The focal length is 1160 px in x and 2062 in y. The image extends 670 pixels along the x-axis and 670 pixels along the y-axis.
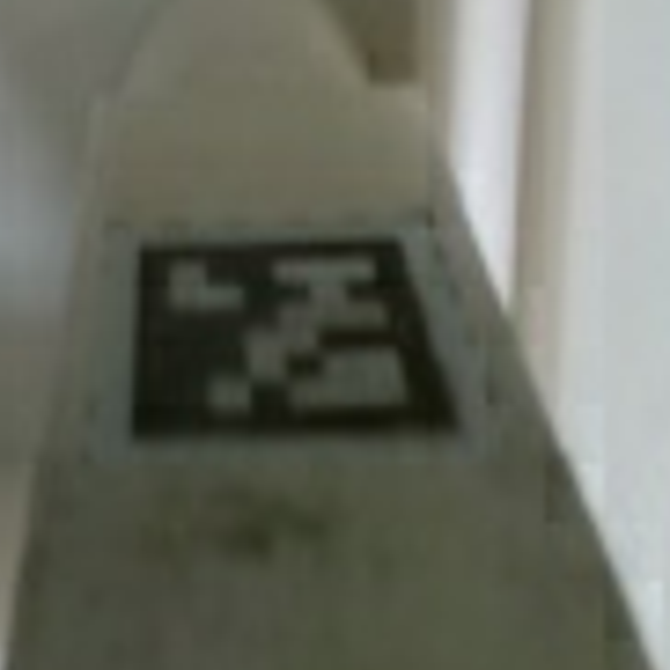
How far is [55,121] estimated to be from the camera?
0.443 ft

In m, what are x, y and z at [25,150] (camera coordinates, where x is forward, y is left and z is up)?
(0.135, 0.037, 0.012)

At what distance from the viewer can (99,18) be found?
133 mm

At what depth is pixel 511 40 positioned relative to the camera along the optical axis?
0.112 meters

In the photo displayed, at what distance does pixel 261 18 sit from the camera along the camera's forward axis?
12.5cm

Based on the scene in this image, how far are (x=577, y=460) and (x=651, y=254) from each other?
1.4cm

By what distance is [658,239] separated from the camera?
0.118m

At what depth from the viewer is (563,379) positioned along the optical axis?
120mm

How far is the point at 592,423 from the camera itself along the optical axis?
121mm

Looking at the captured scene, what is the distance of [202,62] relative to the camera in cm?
12.5

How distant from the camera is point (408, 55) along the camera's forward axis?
0.451ft

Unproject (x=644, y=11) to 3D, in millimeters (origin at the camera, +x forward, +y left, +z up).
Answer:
(112, -28, 17)

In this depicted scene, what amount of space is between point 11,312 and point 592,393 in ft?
0.224

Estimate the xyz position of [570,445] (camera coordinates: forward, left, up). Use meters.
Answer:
(0.122, -0.024, -0.006)
